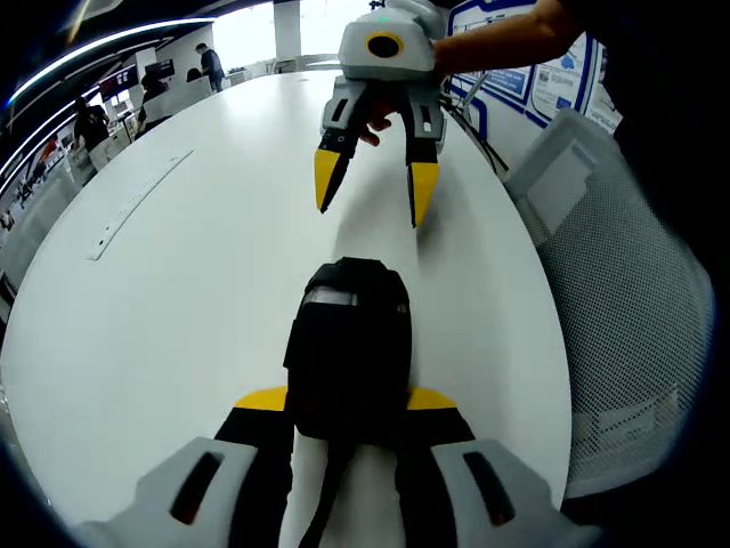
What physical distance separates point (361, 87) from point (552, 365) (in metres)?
0.29

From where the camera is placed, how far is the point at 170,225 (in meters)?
0.22

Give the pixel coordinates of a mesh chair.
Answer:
(616, 287)

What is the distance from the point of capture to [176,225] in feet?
0.73

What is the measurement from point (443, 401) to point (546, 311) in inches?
6.92

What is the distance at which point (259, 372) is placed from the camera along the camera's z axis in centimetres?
14.3

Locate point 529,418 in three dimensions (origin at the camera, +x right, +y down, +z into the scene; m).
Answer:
(0.132, 0.106, 0.125)

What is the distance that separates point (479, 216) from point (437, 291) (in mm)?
132

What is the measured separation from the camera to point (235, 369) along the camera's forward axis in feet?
0.47

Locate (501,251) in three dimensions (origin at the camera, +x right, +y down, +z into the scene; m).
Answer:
(0.152, -0.029, 0.221)

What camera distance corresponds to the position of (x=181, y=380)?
5.13 inches

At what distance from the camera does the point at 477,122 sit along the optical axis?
2457 millimetres

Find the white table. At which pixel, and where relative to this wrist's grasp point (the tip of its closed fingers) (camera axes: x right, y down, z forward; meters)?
(195,309), offset (-0.136, -0.033, 0.049)

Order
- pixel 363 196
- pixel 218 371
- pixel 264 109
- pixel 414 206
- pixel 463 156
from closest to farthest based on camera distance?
pixel 218 371
pixel 414 206
pixel 363 196
pixel 463 156
pixel 264 109

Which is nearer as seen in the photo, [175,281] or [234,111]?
[175,281]

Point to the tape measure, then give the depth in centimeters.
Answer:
(348, 344), 7.4 centimeters

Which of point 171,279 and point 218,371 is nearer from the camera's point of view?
point 218,371

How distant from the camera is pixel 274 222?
0.23 m

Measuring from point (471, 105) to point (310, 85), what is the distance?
9.814 ft

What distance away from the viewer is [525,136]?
1.58m
